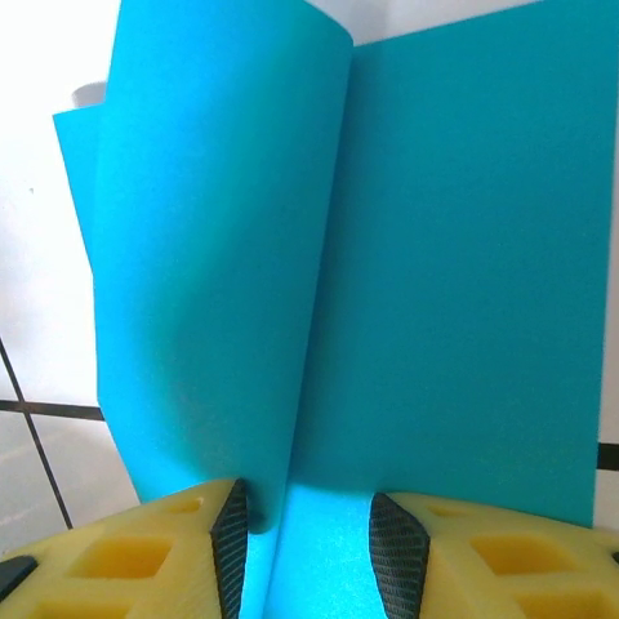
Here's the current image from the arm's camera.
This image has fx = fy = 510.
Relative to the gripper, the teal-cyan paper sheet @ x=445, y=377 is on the right.
